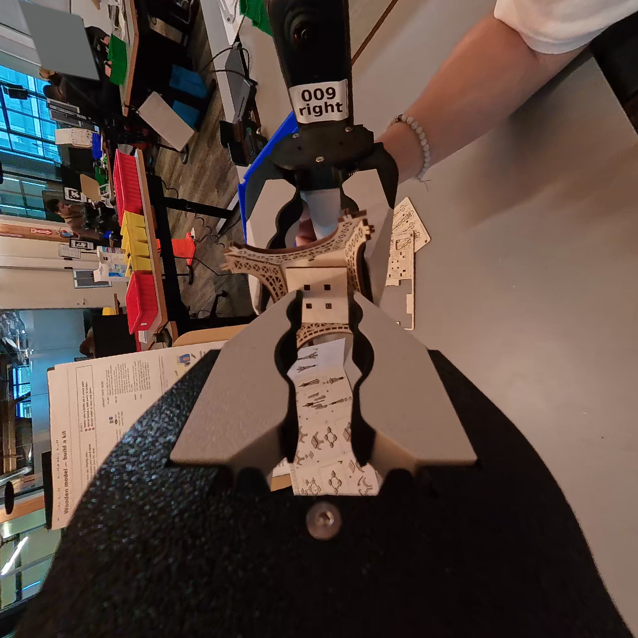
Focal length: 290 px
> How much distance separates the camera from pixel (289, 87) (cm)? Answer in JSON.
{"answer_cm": 19.8}
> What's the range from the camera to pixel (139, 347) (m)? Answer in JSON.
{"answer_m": 2.432}
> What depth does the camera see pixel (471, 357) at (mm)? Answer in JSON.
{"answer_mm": 411}
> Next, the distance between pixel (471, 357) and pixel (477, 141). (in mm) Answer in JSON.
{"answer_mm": 303}
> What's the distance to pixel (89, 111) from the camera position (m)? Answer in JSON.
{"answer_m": 3.211}
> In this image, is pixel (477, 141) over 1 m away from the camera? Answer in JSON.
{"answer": false}
